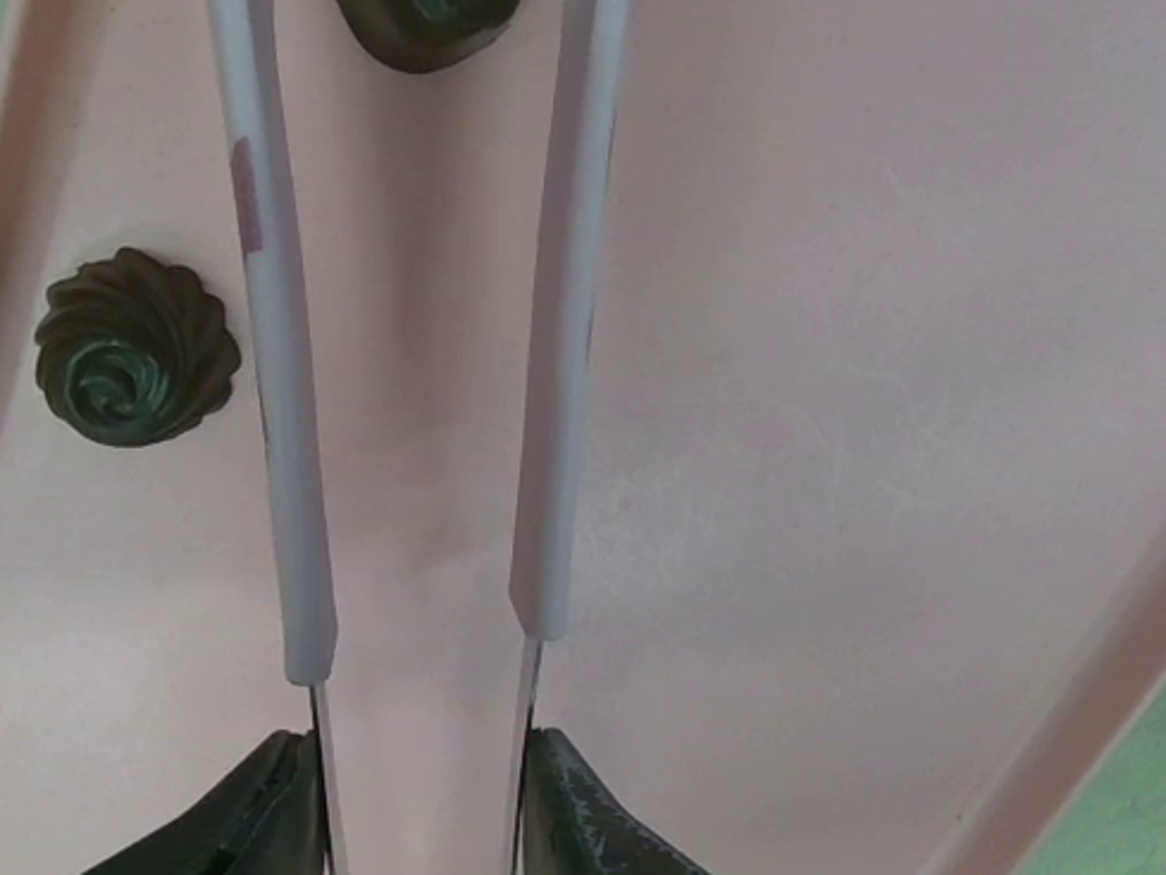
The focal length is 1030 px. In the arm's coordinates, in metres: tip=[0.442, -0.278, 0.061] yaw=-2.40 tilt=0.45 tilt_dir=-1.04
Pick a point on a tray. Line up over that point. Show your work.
Tray: pixel (1040, 251)
Where the gripper would land: (410, 630)
Gap right in the picture ≈ 0.105 m
Gap up in the picture ≈ 0.066 m
Picture right, in the arm's axes = (cos(yaw), sin(yaw)) = (cos(-2.40), sin(-2.40)) = (-0.737, -0.675)
Picture up, in the arm's axes = (-sin(yaw), cos(yaw)) = (0.675, -0.737)
Move = gap right × picture right + gap up × picture up = 0.105 × (-0.737, -0.675) + 0.066 × (0.675, -0.737) = (-0.033, -0.120) m
Target = tip + move = (0.442, -0.278) + (-0.033, -0.120) = (0.409, -0.398) m
Distance to move = √((-0.033)² + (-0.120)²) = 0.124 m
Lined up already (within 0.02 m)? 0.124 ≥ 0.02, so no
